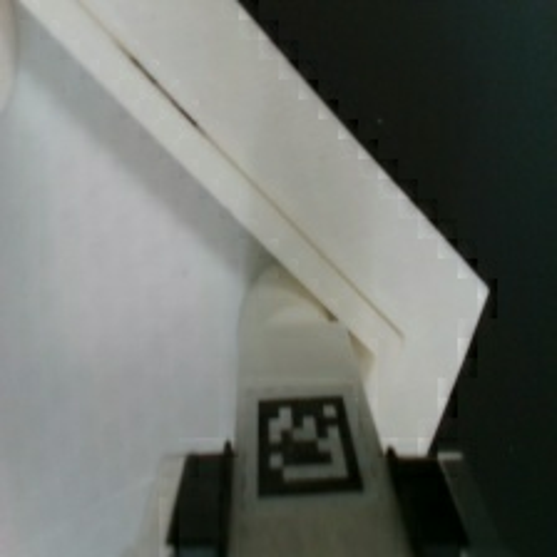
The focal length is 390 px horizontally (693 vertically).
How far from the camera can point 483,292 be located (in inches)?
4.96

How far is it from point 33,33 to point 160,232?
1.94 inches

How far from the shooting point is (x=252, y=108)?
0.107m

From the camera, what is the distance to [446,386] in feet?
0.424

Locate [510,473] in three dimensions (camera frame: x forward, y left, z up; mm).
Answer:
(173, -100, -49)

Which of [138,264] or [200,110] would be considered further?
[138,264]

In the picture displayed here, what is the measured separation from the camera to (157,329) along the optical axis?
0.140m

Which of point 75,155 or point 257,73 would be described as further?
point 75,155

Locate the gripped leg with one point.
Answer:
(304,438)

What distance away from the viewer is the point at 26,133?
0.404 ft

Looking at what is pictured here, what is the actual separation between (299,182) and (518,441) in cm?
12.6

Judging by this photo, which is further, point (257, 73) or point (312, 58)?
point (312, 58)

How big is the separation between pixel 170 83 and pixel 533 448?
0.559ft

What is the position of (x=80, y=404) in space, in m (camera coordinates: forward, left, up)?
(0.141, 0.072, -0.026)

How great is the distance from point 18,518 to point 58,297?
53 mm

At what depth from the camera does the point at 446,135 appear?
0.470 ft

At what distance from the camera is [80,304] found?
0.135 metres

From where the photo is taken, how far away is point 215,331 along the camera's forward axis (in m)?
0.142

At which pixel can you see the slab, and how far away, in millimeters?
(100,324), 137 millimeters
